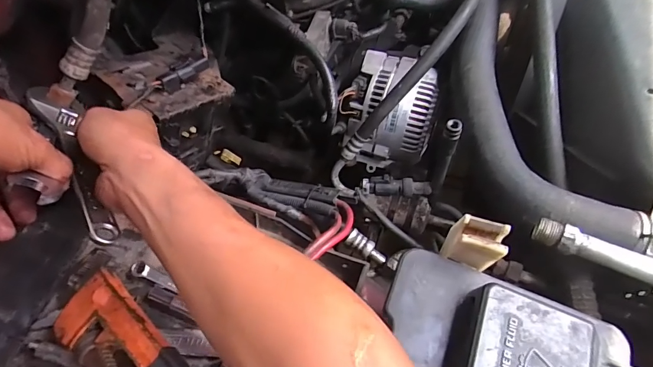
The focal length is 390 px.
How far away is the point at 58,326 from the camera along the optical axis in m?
0.38

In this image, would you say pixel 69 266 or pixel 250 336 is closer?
pixel 250 336

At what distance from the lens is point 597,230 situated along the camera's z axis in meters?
0.34

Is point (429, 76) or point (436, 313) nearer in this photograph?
point (436, 313)

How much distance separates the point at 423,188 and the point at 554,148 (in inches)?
5.77

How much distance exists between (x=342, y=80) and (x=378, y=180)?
20.4 cm

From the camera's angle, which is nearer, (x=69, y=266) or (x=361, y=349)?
(x=361, y=349)

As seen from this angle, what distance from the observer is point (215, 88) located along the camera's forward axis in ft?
1.63

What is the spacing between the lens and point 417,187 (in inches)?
18.22

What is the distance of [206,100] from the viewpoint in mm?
480

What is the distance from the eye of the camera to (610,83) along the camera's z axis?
1.361 ft

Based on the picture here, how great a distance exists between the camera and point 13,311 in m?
0.38

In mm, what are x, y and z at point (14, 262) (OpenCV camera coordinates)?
(-290, 73, 365)

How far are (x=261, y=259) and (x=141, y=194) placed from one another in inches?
4.19

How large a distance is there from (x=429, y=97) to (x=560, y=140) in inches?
6.50

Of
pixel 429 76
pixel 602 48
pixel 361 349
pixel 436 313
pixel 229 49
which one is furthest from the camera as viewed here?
pixel 229 49

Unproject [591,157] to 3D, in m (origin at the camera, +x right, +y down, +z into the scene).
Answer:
(0.270, -0.027, 0.400)

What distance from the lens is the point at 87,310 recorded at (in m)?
0.37

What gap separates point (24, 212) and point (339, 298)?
0.941ft

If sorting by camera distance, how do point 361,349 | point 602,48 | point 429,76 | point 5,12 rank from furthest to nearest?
1. point 429,76
2. point 602,48
3. point 5,12
4. point 361,349

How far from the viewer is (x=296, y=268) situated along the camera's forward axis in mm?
225

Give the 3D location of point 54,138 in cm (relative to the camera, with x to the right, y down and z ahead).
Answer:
(-25.1, -4.1, 36.2)

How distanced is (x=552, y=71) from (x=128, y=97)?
476 mm
